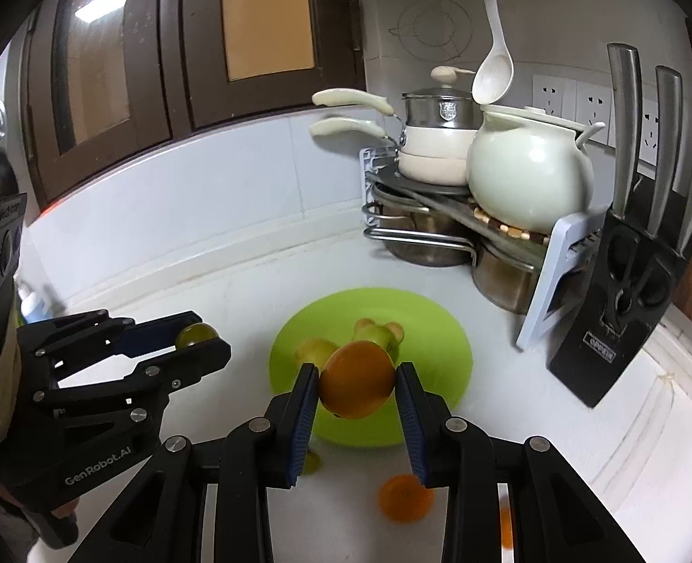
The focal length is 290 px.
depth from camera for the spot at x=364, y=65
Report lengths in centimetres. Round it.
roughly 47 centimetres
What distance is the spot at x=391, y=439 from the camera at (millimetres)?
roughly 215 millimetres
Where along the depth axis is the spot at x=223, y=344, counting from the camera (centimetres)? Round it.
roughly 14 centimetres
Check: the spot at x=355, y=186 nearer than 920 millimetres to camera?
yes
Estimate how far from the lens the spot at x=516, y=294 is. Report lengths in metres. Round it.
roughly 0.33 metres
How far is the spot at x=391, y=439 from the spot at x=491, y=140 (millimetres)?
roughly 296 millimetres
